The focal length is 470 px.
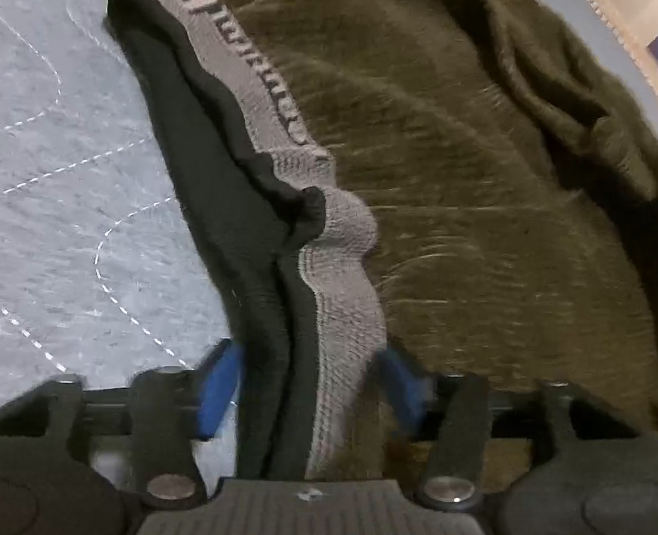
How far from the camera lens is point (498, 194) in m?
0.28

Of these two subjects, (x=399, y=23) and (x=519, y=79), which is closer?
(x=399, y=23)

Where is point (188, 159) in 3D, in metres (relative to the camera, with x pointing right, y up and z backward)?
(-0.060, 0.046, -0.193)

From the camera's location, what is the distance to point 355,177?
22.6 cm

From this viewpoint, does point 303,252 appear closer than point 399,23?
Yes

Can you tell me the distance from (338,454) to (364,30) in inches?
8.90

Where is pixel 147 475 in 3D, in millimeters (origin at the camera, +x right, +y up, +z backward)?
(-28, -32, -64)

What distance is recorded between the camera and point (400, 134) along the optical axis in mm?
242

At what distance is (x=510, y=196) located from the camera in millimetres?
283

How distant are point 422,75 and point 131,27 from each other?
172 mm

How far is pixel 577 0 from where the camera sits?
0.94 m

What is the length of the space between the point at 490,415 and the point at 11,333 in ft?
0.49

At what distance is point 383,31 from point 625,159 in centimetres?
20.9

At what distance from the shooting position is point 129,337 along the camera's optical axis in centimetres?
15.9

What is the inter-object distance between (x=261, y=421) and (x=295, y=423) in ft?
0.04

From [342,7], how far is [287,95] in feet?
0.26

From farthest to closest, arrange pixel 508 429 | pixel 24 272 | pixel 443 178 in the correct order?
pixel 443 178 → pixel 24 272 → pixel 508 429

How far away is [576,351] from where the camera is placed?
0.27 meters

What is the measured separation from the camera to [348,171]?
224 mm

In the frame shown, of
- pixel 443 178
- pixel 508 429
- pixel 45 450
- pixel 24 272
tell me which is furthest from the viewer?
pixel 443 178

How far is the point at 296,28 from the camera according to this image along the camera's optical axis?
23.4 cm

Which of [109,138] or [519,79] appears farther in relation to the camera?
[519,79]

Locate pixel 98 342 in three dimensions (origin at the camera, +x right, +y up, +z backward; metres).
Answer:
(-0.081, -0.028, -0.152)
